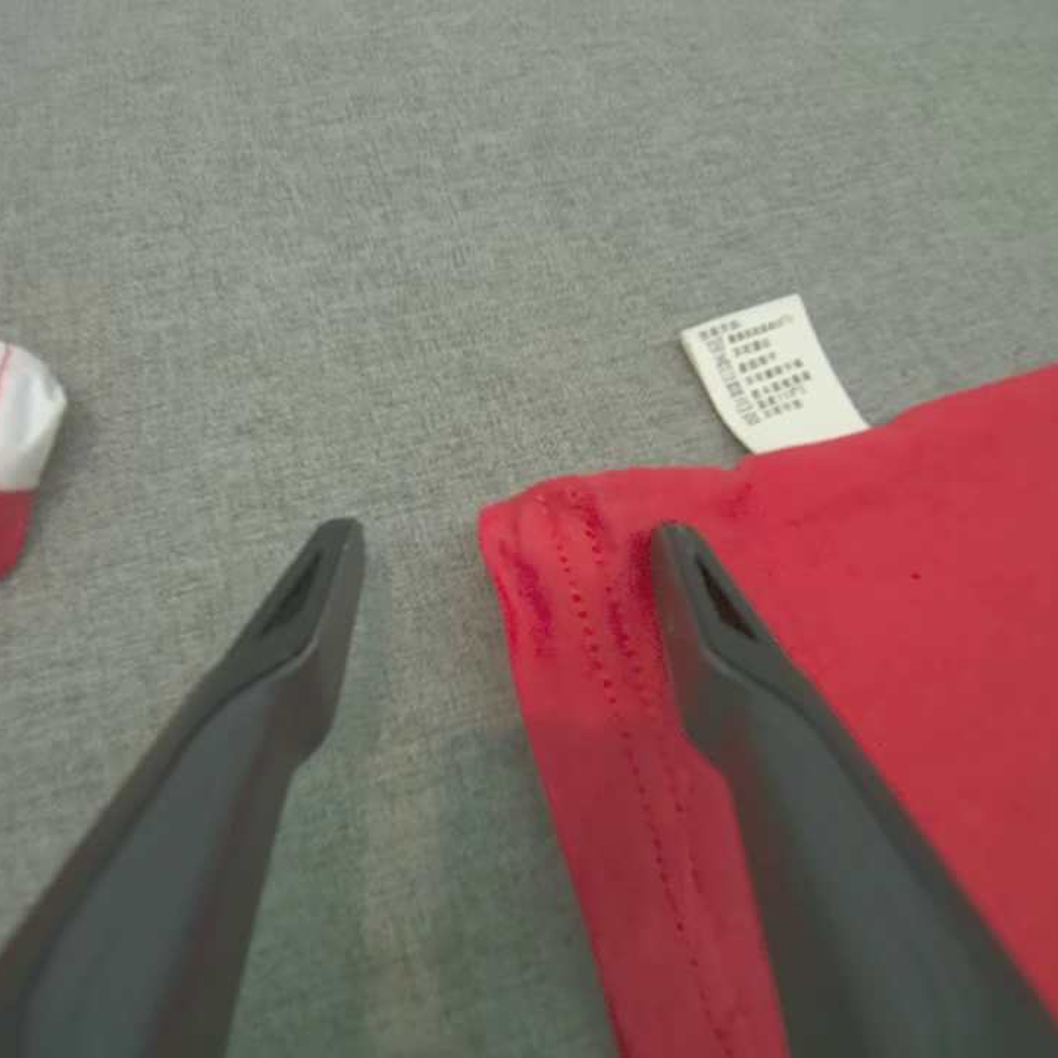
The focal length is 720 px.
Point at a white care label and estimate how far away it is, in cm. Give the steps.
Position in the image: (776, 394)
Edge pixels: (736, 313), (805, 443)
Apparent size = sqrt((805 - 736)^2 + (443 - 313)^2) = 147 px
True size ≈ 2.9 cm
Depth = focal length * true size / apparent size = 720 * 2.9 / 147 = 14.2 cm
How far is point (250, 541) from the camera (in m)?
0.121
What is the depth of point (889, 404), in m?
0.137
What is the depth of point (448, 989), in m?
0.099
